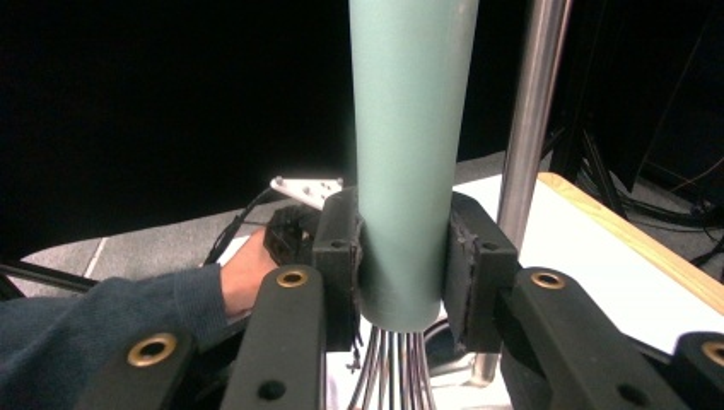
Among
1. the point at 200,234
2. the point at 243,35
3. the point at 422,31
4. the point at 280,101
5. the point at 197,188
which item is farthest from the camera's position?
the point at 200,234

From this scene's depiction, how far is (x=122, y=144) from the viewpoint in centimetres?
113.1

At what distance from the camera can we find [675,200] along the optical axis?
144.0cm

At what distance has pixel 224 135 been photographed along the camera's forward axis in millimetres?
1208

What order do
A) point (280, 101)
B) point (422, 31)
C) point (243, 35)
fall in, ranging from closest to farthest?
point (422, 31) < point (243, 35) < point (280, 101)

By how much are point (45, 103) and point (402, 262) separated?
51.24 inches

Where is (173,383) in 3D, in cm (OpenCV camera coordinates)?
(-2.6, 2.5, 5.1)

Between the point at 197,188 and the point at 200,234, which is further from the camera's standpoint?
the point at 200,234

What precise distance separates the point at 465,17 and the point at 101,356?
0.415 metres

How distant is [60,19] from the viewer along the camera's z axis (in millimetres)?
916

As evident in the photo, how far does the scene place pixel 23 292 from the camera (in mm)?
1263

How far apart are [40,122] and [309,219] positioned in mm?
1099

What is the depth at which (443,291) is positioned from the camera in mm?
101

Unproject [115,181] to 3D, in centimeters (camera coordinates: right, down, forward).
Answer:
(-79.8, -7.3, 119.6)

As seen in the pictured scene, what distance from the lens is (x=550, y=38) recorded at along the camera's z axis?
16.0 cm

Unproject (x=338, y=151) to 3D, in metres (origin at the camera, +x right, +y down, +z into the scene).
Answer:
(-0.082, -0.195, 1.364)

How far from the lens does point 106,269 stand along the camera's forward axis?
149.2 centimetres

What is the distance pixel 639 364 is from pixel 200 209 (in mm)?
1444

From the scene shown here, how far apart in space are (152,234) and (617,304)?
5.680 feet

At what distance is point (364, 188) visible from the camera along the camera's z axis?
88 mm

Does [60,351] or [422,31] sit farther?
[60,351]

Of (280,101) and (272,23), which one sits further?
(280,101)

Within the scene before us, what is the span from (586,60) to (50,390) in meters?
1.554
